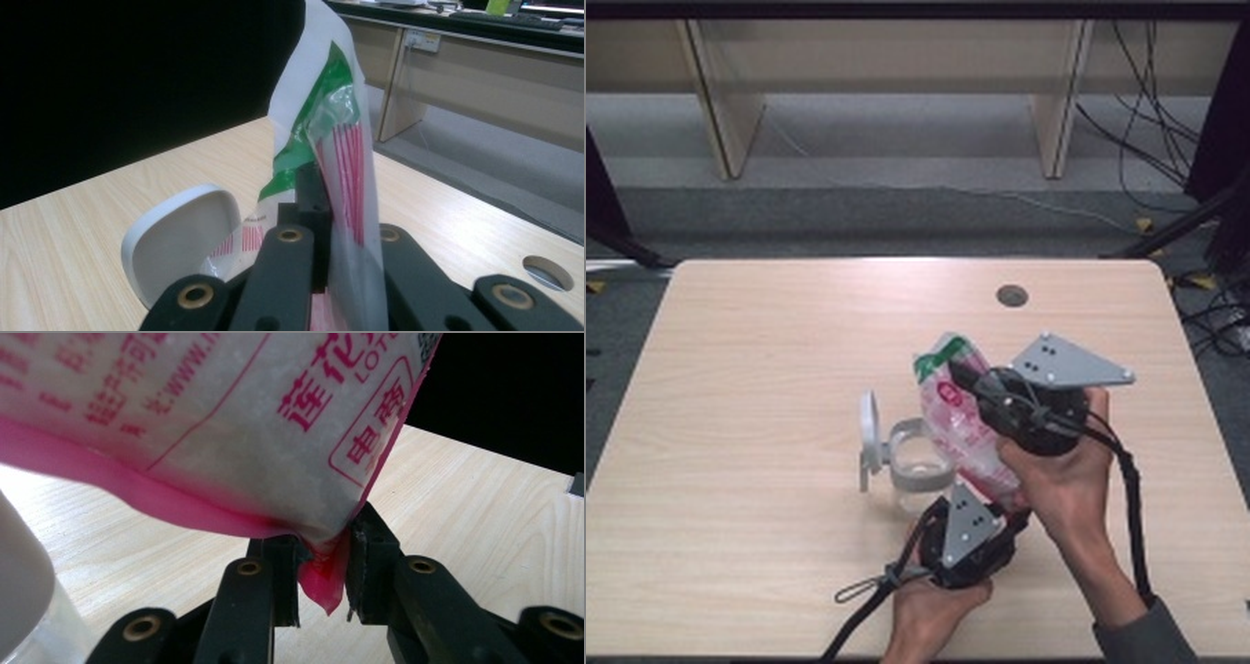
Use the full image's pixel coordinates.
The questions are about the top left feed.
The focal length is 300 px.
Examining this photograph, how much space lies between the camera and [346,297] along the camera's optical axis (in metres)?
0.07

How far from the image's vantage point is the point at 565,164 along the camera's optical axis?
67.91 inches

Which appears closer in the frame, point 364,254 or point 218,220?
point 364,254

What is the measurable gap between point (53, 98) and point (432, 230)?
83.0 cm

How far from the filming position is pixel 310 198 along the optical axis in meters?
0.09

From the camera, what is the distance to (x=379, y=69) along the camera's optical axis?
164.5 cm

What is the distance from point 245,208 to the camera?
1.416 ft

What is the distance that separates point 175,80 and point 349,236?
0.90 m

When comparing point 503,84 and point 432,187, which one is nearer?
point 432,187

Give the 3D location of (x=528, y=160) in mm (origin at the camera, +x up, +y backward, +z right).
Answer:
(29, -1750, 1394)

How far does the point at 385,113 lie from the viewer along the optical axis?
66.99 inches

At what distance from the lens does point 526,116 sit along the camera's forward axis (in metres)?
1.32

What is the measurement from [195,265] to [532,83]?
1.56m

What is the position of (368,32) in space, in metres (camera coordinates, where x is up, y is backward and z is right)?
(0.709, -1.589, 0.409)

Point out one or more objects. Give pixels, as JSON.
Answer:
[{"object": "green band", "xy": [310, 138]}]

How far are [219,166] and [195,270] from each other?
12.94 inches

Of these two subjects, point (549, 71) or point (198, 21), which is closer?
point (198, 21)

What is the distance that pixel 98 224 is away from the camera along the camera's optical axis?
39.9 centimetres
